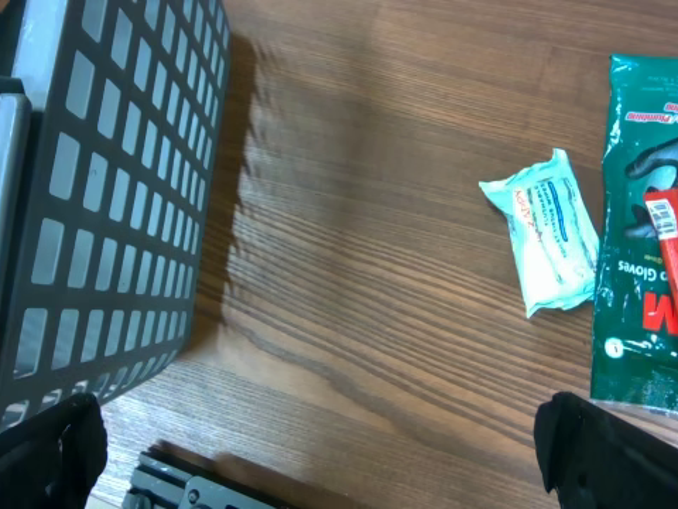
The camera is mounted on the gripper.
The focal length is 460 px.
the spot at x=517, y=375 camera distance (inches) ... 15.1
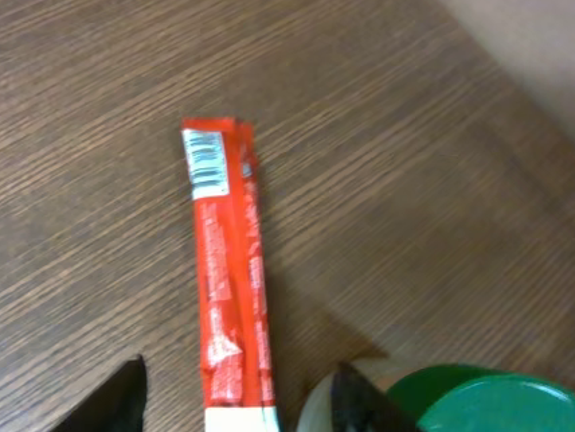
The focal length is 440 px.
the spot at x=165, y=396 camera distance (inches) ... 6.6
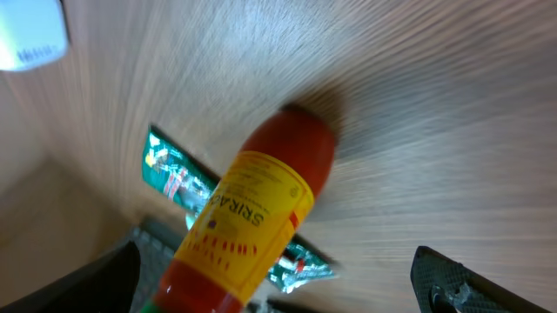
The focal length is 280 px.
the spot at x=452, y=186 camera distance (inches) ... 7.1
